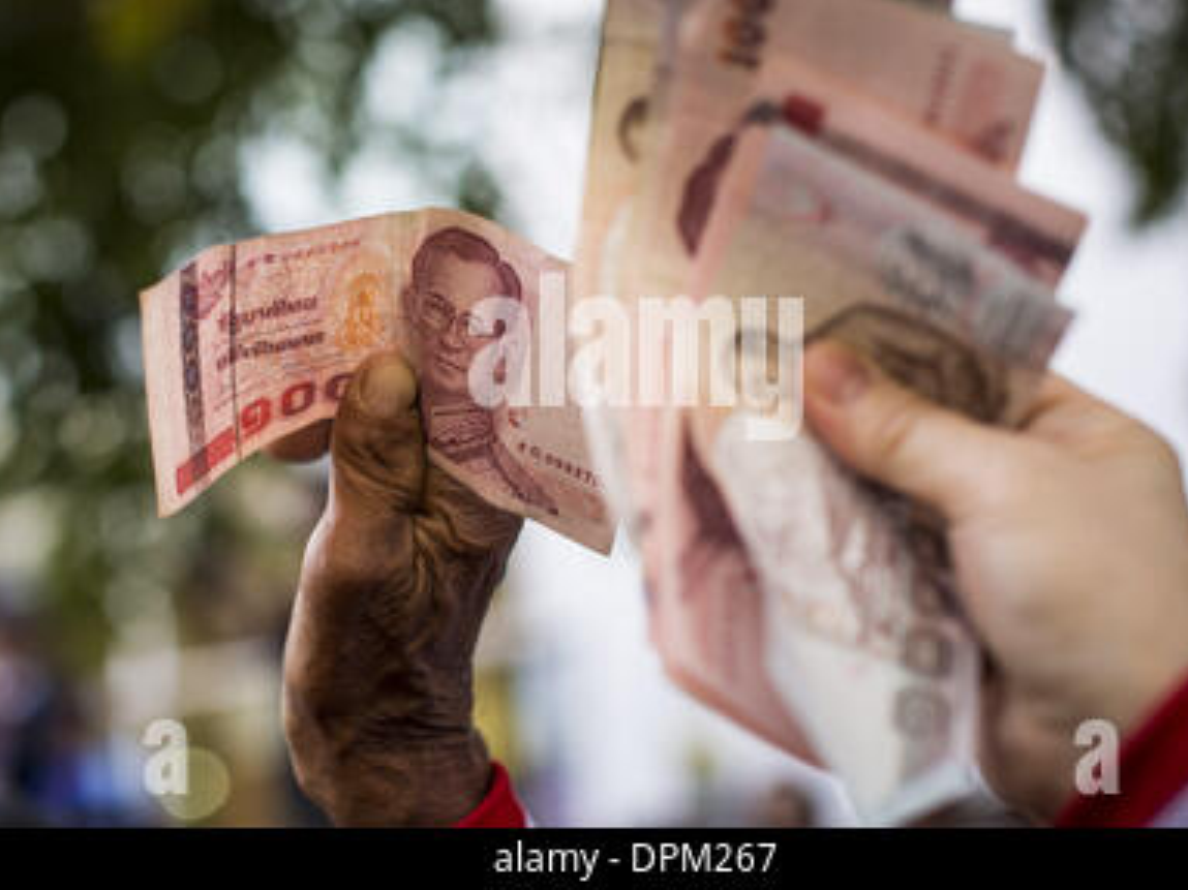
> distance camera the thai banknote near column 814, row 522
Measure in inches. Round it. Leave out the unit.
17
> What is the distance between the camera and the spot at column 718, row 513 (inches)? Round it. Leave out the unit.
18
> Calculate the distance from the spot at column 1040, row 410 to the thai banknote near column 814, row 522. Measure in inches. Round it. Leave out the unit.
2
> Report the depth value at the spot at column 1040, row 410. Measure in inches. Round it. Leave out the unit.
18
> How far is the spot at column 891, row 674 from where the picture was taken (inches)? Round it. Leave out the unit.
17
